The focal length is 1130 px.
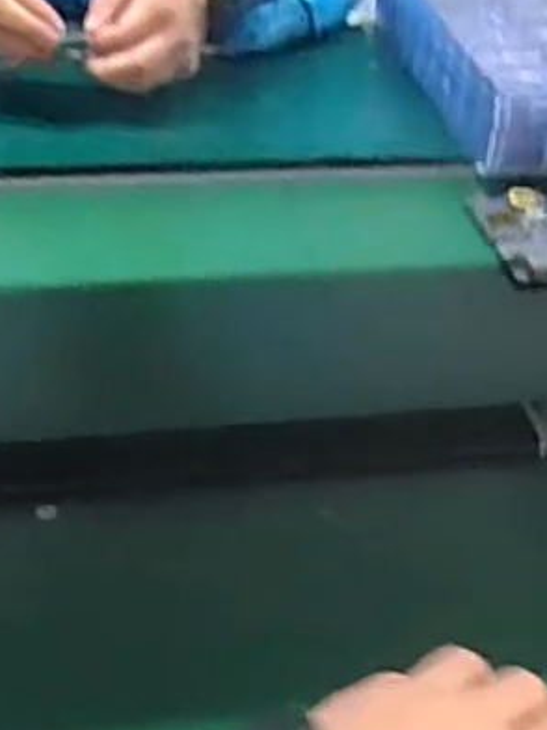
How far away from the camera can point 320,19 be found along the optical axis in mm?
1105

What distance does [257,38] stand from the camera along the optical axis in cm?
110.8

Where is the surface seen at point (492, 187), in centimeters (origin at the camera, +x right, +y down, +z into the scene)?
(17.7, -14.0, 92.4)

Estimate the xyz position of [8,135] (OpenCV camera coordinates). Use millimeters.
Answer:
(-227, -195, 1048)

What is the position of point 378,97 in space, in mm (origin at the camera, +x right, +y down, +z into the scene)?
(111, -270, 1211)

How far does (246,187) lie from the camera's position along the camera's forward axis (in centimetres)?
91.0

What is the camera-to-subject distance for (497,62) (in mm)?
924

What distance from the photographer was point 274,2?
1.053m

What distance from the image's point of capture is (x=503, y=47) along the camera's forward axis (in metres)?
0.963

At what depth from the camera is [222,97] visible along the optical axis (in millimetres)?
1157

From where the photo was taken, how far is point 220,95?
3.792 ft

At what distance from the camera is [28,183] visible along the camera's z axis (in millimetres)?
866
